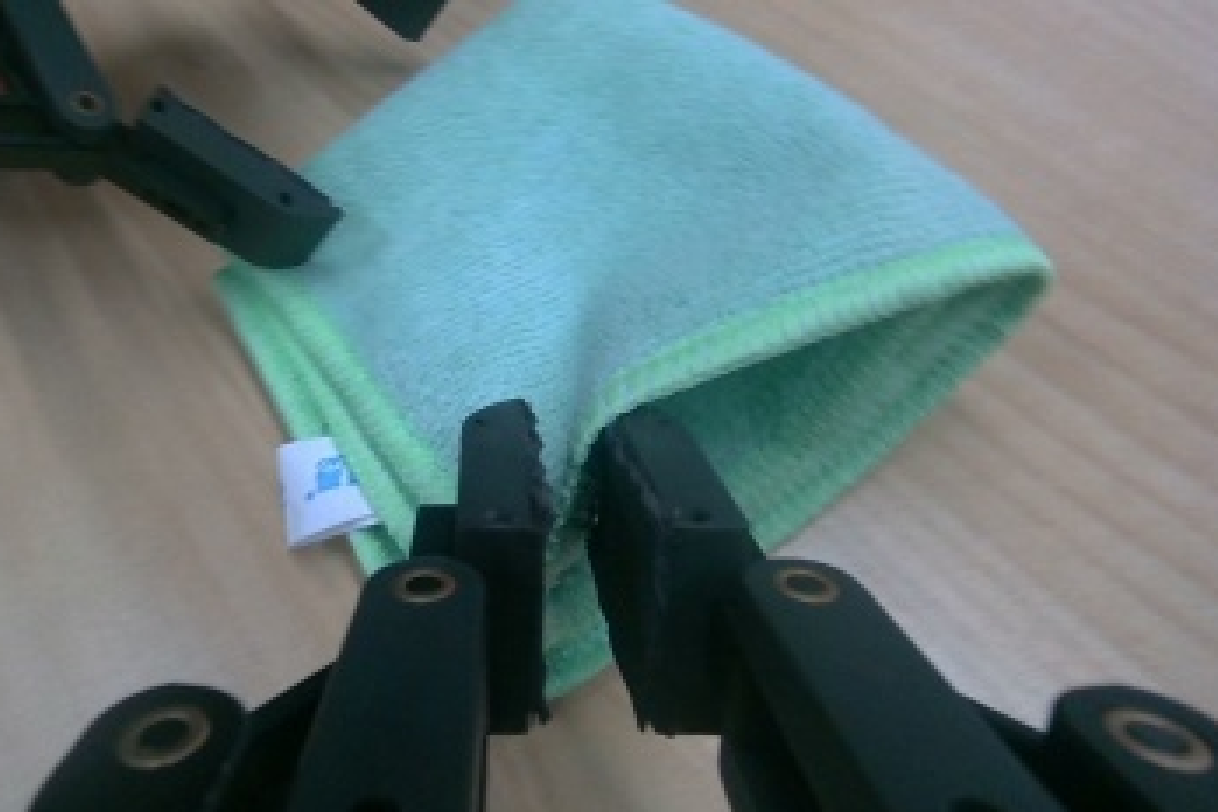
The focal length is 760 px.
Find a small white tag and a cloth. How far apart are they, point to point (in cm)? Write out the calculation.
Small white tag: pixel (327, 509), depth ~ 12.8 cm
Cloth: pixel (645, 229), depth ~ 13.0 cm
Offset across the image ~ 7.2 cm
Depth offset = 13.0 - 12.8 = 0.2 cm
Distance = sqrt(offset across the image**2 + depth offset**2) = sqrt(7.2**2 + 0.2**2) = 7.2 cm
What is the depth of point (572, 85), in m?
0.158
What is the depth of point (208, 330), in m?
0.187
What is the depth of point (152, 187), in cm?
14.7
